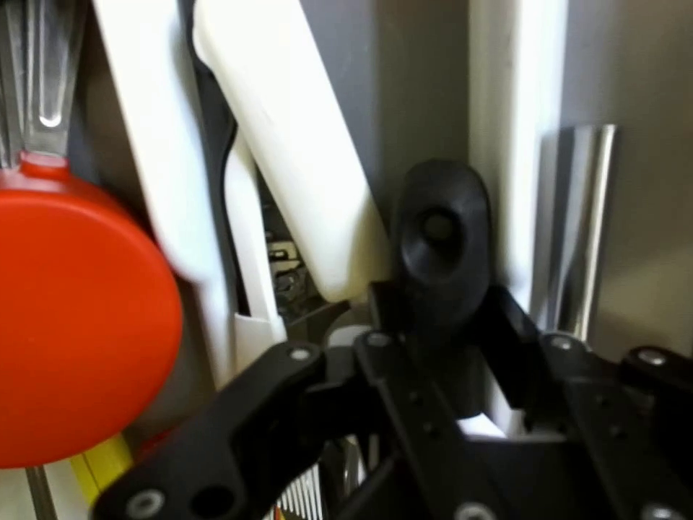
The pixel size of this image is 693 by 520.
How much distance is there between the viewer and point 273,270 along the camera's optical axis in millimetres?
191

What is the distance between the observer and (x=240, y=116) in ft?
0.525

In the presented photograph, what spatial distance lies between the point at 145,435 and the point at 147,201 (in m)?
0.130

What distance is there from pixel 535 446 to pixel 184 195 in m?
0.128

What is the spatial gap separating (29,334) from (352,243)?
9.9cm

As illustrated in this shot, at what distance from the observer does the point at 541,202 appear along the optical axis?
0.543ft

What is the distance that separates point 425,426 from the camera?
9.0cm

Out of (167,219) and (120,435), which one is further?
(120,435)

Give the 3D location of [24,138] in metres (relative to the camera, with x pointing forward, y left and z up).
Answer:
(0.178, 0.109, 0.041)

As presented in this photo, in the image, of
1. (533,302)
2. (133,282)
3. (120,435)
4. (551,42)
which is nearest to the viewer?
(551,42)

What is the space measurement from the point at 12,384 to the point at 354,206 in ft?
0.372

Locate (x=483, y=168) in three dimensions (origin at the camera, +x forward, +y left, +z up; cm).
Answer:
(16.5, -4.2, 2.8)

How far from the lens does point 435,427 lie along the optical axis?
0.090 metres

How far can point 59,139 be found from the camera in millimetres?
181

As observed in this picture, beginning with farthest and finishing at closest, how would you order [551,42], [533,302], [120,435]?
[120,435] > [533,302] > [551,42]

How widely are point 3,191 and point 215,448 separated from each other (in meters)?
0.102

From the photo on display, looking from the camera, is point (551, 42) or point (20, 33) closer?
point (551, 42)

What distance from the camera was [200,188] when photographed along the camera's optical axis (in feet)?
0.574

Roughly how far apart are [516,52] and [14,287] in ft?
0.486

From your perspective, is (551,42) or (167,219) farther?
(167,219)

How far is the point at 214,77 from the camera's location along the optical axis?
166mm

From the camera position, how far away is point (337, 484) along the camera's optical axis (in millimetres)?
218

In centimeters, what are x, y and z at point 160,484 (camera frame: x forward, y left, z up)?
(8.2, 2.9, -3.5)
